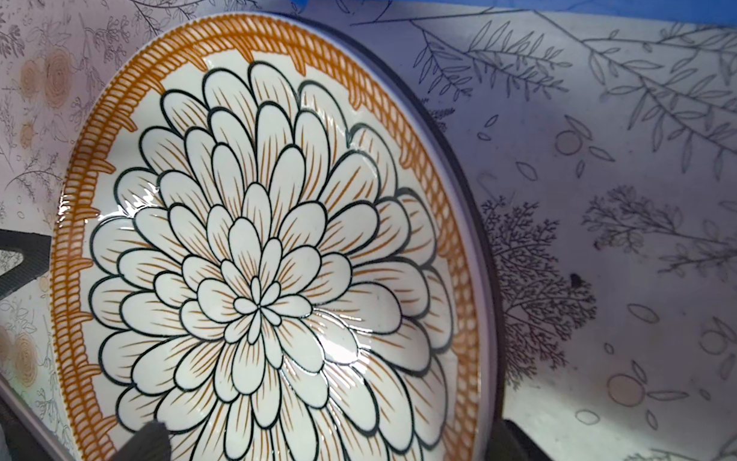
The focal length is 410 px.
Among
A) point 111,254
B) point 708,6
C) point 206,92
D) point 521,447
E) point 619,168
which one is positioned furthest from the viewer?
point 111,254

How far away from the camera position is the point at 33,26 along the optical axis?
276 millimetres

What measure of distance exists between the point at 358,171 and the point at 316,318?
2.22 inches

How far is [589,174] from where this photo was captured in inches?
5.26

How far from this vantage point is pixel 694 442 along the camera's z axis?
4.96 inches

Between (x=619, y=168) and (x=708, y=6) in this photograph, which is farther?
(x=619, y=168)

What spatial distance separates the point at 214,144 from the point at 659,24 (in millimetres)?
161

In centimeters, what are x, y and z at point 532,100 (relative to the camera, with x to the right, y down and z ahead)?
(5.3, -4.1, 13.9)

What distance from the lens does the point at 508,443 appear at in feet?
0.29

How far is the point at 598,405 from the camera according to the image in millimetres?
135

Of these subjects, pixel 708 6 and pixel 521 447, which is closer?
pixel 521 447

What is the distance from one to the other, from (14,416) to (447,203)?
0.38m

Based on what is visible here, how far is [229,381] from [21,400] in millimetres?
253

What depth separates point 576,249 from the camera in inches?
5.36

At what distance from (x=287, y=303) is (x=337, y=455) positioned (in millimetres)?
56

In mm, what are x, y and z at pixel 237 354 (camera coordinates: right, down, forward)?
(-60, 52, 179)

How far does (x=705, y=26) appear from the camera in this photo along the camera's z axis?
121 millimetres

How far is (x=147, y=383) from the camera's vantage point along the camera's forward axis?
0.19 meters

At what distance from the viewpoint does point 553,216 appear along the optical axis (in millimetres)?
138

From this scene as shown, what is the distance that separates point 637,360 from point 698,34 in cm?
8.9

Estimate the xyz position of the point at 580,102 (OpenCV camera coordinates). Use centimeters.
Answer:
(6.6, -3.8, 13.4)

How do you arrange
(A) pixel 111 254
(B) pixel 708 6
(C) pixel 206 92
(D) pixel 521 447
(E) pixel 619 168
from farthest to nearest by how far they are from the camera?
(A) pixel 111 254
(C) pixel 206 92
(E) pixel 619 168
(B) pixel 708 6
(D) pixel 521 447

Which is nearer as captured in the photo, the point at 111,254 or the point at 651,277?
the point at 651,277
